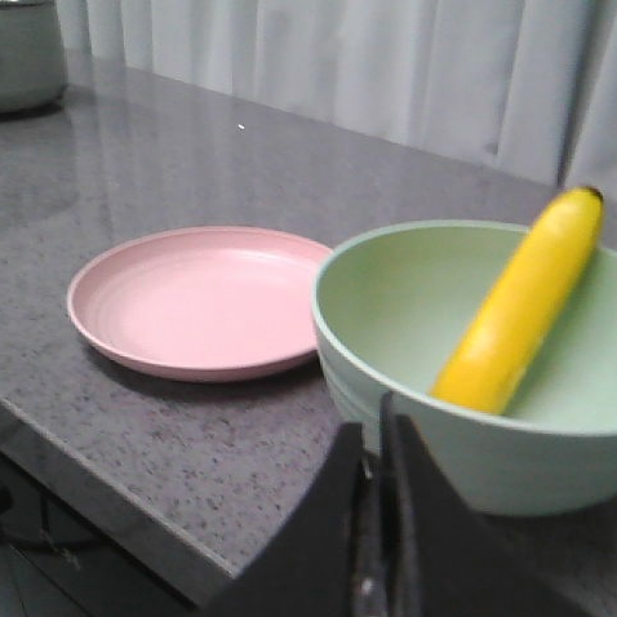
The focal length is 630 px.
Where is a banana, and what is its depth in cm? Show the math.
Position in the image: (522, 303)
Opposite edges: (495, 282), (557, 318)
Apparent size = √((557 - 495)² + (318 - 282)²) = 72 px
True size ≈ 4.0 cm
Distance = focal length × true size / apparent size = 630 × 4.0 / 72 = 35.0 cm
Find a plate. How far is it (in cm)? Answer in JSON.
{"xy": [195, 298], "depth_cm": 47.8}
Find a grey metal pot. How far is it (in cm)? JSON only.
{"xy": [1, 53], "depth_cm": 77.8}
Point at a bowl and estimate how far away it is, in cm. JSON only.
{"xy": [602, 439], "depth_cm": 23.1}
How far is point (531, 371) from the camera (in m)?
0.387
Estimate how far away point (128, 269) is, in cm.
47.7
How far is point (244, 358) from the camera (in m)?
0.416
